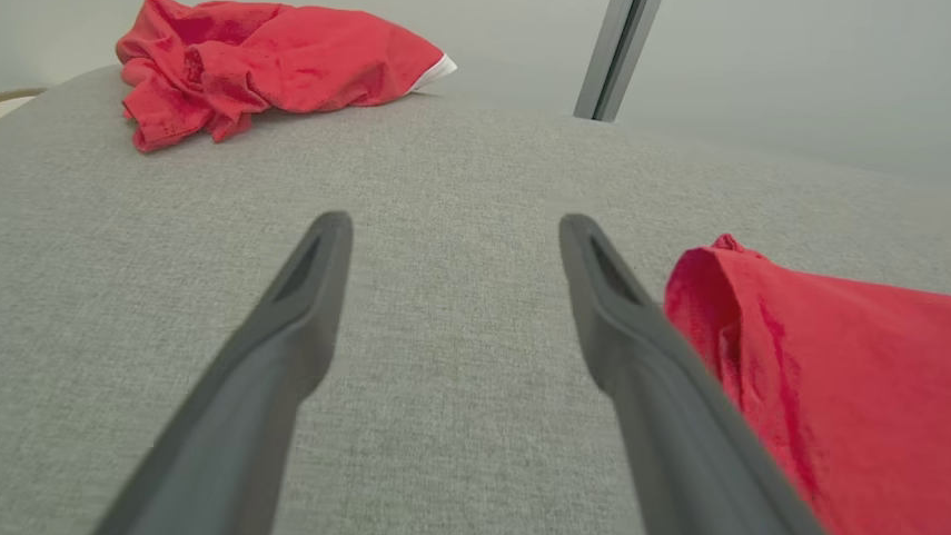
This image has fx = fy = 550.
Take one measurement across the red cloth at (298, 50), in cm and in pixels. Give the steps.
Real span ~ 22.0 cm
Endpoints: (122, 77), (412, 34)
Apparent span = sqrt((412 - 122)**2 + (77 - 34)**2) = 293 px
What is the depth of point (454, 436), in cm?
20.7
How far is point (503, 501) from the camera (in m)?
0.191
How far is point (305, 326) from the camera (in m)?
0.077
